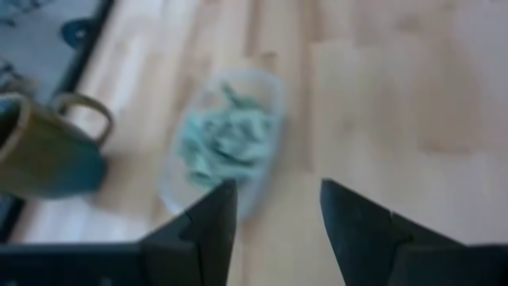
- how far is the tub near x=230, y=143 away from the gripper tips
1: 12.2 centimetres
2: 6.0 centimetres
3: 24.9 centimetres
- 1
